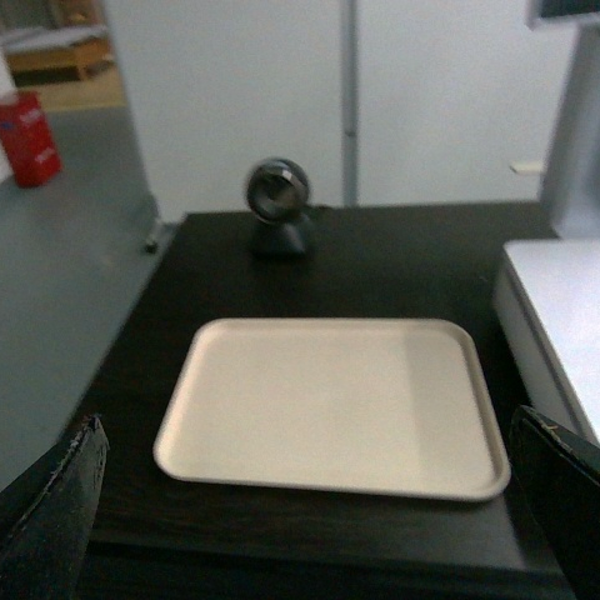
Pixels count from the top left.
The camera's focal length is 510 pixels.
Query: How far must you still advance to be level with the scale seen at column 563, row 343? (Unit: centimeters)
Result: 25.8
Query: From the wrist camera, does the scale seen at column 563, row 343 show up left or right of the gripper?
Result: right
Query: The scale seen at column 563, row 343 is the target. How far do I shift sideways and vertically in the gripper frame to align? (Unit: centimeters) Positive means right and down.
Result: [23.8, 15.8]
